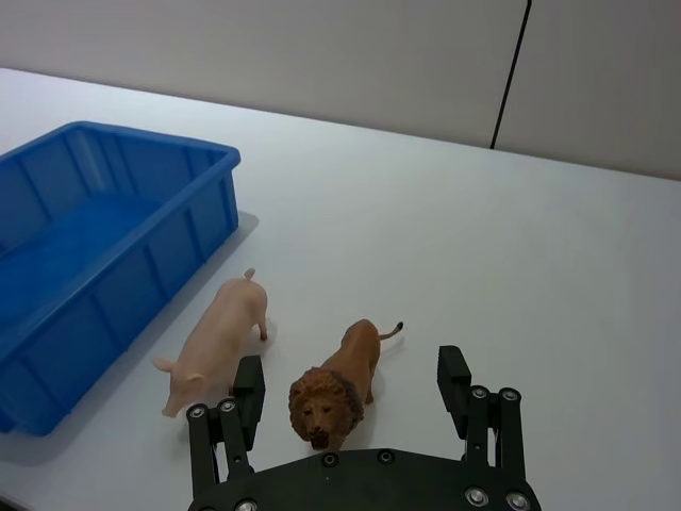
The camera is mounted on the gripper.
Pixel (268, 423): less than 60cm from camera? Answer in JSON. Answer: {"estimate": true}
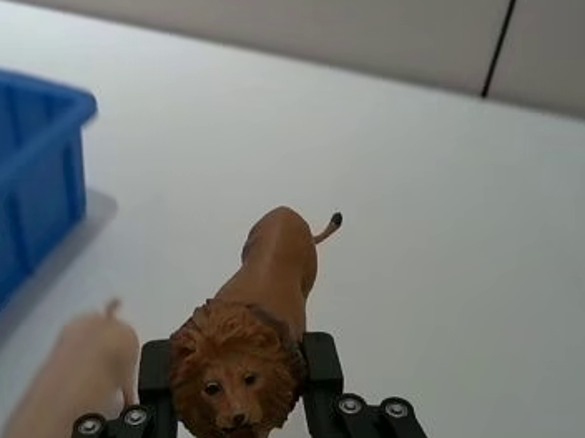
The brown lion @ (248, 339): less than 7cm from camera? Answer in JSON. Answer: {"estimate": false}
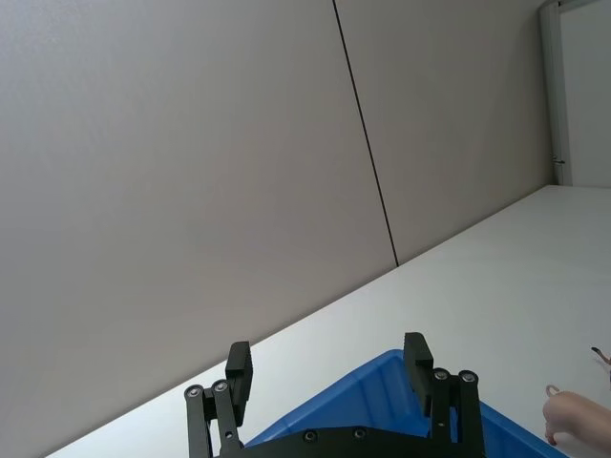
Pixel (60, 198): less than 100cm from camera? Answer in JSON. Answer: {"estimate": true}
